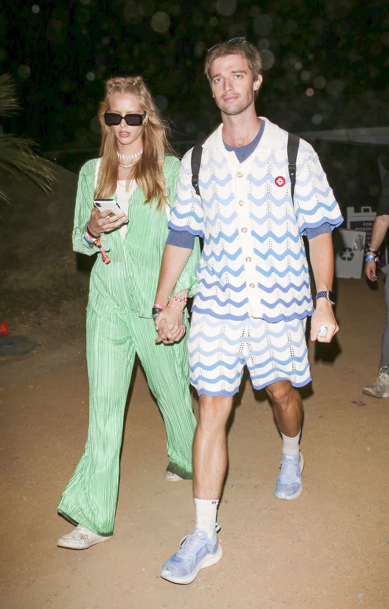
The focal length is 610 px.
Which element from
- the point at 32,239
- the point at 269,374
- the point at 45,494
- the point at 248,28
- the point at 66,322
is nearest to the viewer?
the point at 269,374

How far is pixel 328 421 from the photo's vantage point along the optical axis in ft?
15.8

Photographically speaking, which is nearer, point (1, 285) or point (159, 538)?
point (159, 538)

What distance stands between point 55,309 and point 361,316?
434cm

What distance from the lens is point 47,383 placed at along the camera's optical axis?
615cm

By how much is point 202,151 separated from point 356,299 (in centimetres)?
733

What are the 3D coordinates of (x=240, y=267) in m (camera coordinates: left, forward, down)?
(-0.21, 2.85, -0.17)

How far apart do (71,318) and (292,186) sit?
6.25 metres

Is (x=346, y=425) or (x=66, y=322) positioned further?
(x=66, y=322)

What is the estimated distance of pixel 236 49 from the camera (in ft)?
9.24

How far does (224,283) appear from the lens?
9.50 ft

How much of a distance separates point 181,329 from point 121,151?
0.98 meters

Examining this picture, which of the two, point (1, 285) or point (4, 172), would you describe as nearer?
point (1, 285)

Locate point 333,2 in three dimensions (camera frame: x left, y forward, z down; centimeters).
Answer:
(-377, 1670, -822)

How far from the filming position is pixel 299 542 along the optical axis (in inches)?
121

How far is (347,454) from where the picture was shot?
417 centimetres

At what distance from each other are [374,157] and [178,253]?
603 inches

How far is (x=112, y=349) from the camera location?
3.09m

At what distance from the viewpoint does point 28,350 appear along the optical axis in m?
7.37

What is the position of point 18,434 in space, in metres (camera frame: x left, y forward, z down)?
(1.38, 4.82, 1.02)

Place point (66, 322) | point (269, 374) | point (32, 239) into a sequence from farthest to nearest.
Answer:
point (32, 239)
point (66, 322)
point (269, 374)

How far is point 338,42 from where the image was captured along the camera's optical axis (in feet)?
57.4

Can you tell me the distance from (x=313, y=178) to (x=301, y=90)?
1667 centimetres
